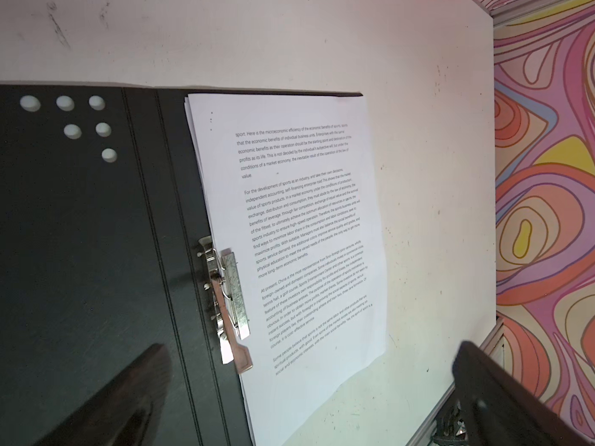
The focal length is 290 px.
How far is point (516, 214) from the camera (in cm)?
72.8
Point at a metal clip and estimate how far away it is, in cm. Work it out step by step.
Position in the image: (230, 317)
Edge pixels: (215, 249), (240, 373)
Size in pixels = sqrt((240 - 215)^2 + (373 - 249)^2) = 126 px
True size: about 10.1 cm
Depth = focal length * true size / size in pixels = 290 * 10.1 / 126 = 23.2 cm
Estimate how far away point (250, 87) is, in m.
0.246
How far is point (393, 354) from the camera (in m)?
0.408
